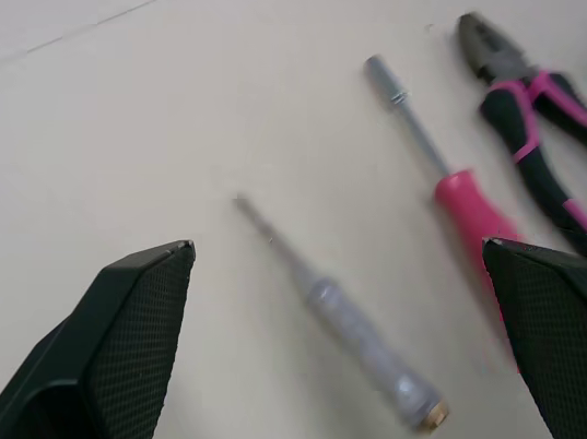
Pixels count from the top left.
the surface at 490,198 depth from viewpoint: 19.5 cm
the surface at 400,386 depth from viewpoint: 16.3 cm
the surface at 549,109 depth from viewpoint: 21.0 cm
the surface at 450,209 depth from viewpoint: 19.1 cm
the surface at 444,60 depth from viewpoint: 23.7 cm
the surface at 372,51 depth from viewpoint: 24.7 cm
